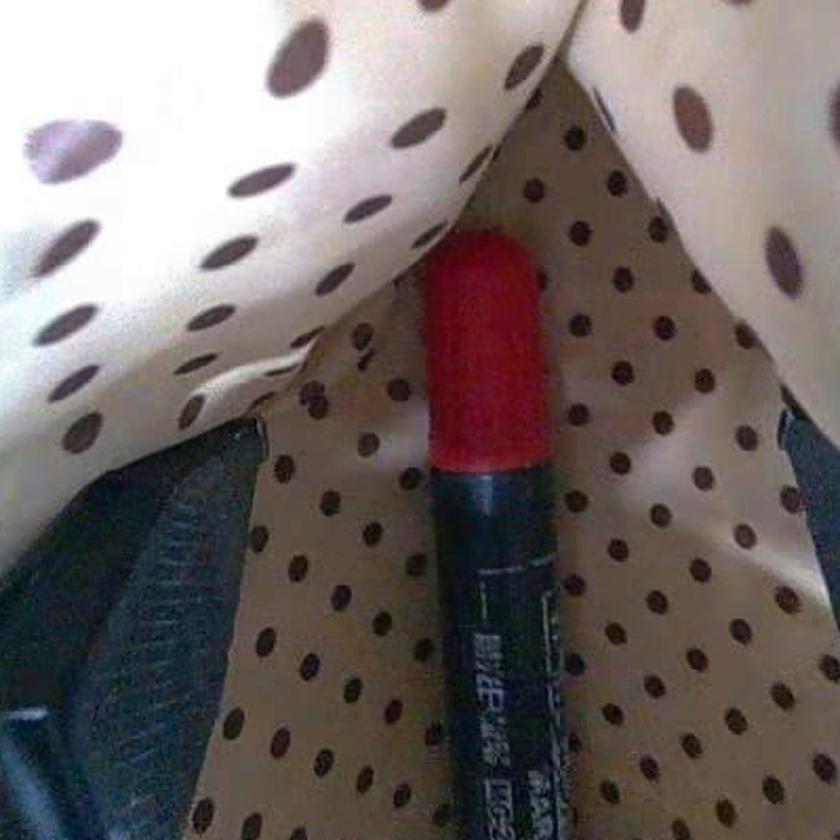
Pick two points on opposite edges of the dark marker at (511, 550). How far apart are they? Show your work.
Physical span: about 1.7 cm
Edge pixels: (437, 554), (555, 548)
Span in the image = sqrt((555 - 437)^2 + (554 - 548)^2) = 118 px
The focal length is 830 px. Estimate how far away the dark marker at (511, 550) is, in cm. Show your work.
Distance = focal length * physical span / span in the image = 830 * 1.7 / 118 = 12.0 cm
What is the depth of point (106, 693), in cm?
6.1
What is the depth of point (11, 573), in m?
0.068
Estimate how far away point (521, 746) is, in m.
0.127
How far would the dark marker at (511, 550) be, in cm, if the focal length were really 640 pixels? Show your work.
Distance = focal length * physical span / span in the image = 640 * 1.7 / 118 = 9.2 cm
